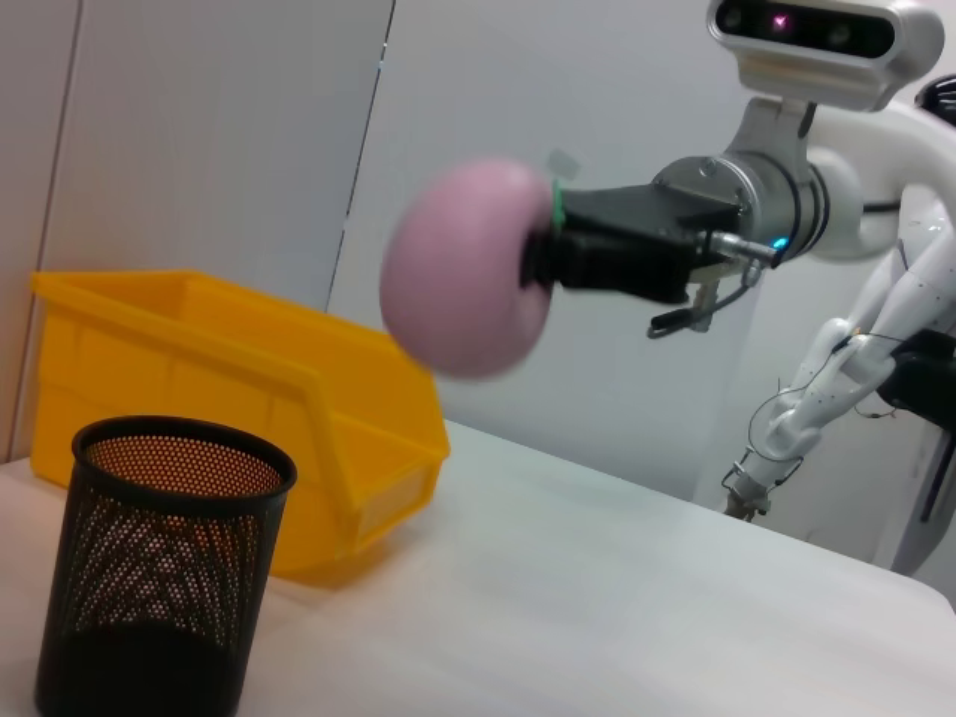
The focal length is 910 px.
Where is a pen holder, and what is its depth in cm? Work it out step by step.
Position in the image: (162, 568)
Edges: (56, 558), (264, 590)
Size in pixels = sqrt((264 - 56)^2 + (590 - 558)^2) = 210 px
Actual size: about 7.7 cm
Depth = focal length * actual size / size in pixels = 910 * 7.7 / 210 = 33.4 cm
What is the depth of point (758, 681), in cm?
52.1
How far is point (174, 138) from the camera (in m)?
0.619
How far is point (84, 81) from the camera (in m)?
0.527
